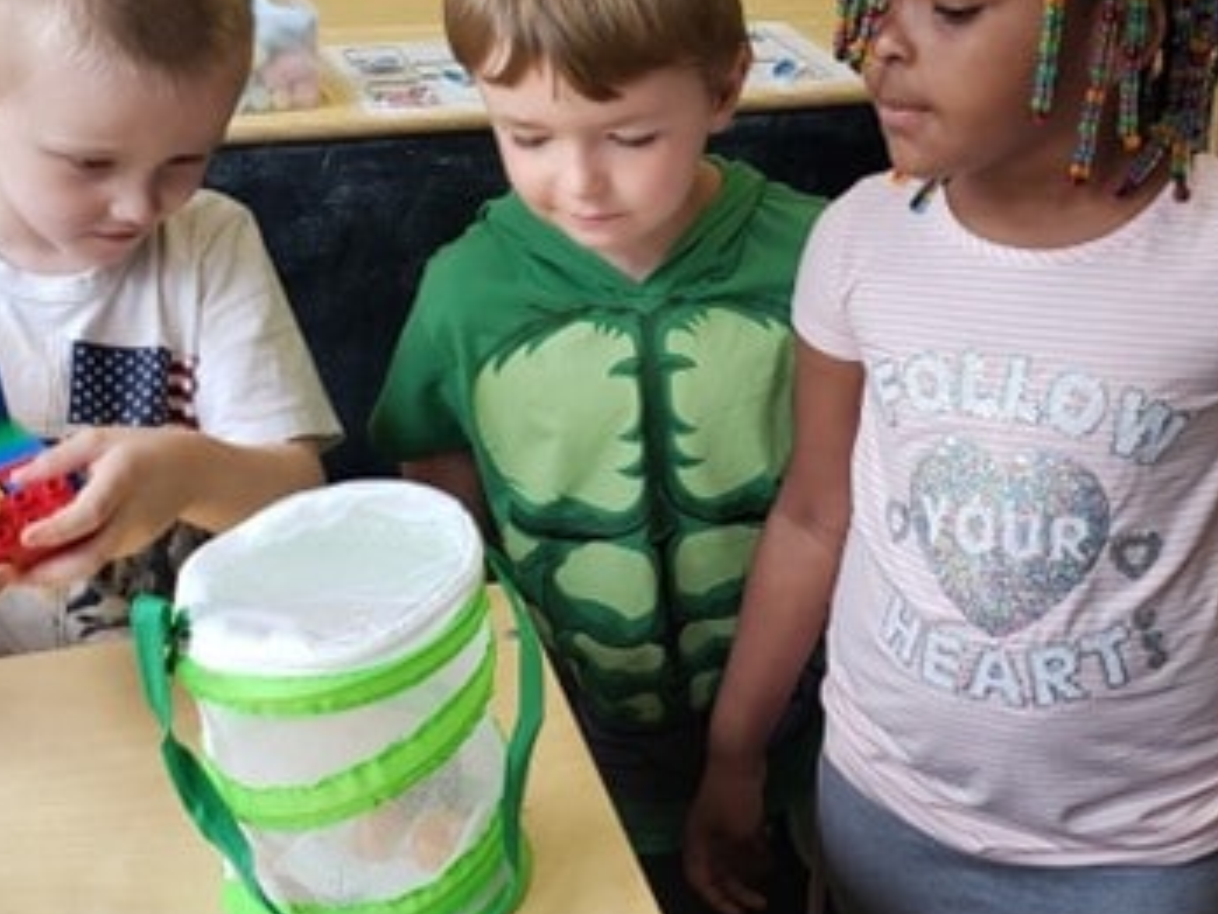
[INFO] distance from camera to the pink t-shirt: 1.41 m
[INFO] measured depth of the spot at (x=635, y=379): 1.61 m
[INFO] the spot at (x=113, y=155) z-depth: 1.41 m
